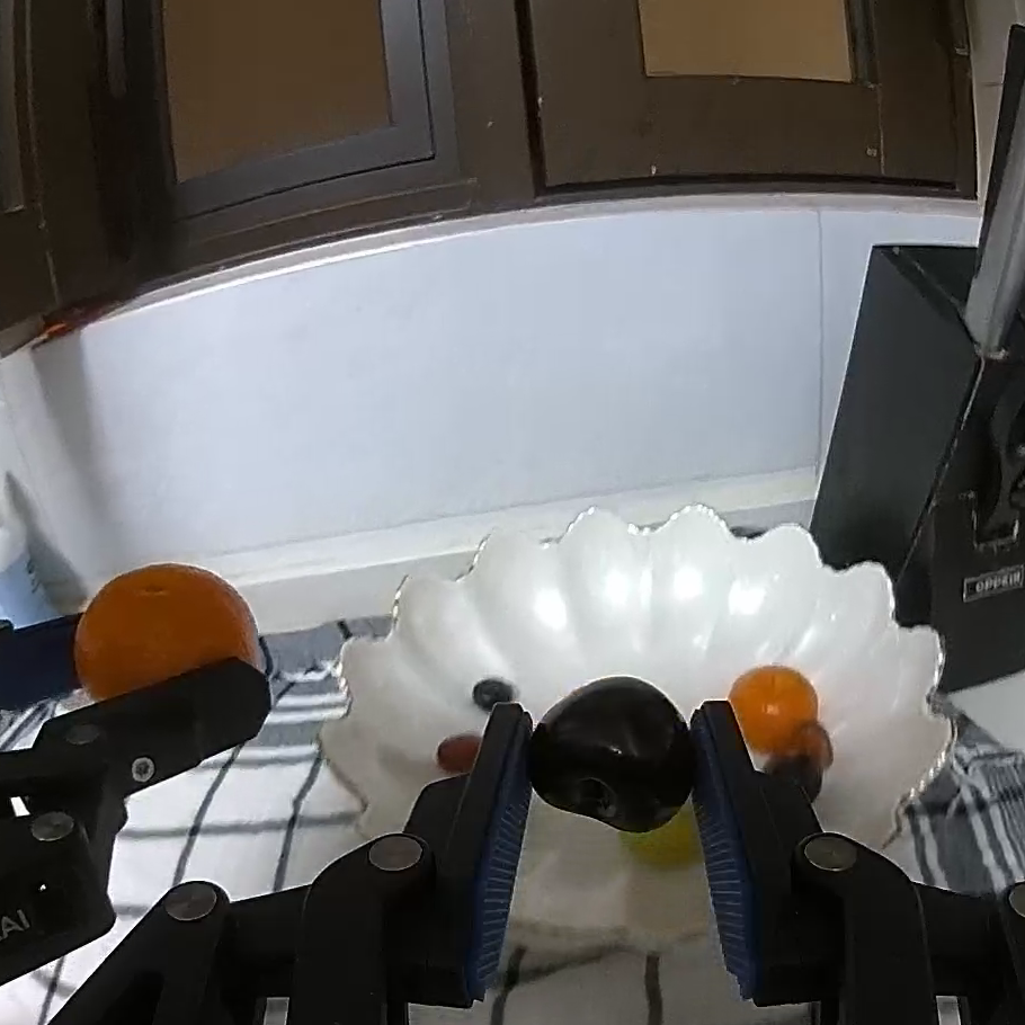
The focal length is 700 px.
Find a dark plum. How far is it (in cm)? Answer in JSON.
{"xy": [615, 754], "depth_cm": 11.0}
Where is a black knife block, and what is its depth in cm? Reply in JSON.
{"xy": [962, 481], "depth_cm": 30.1}
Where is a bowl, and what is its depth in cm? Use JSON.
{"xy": [669, 588], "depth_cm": 41.6}
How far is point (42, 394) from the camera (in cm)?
36.6
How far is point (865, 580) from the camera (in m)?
0.35
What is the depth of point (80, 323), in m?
0.36
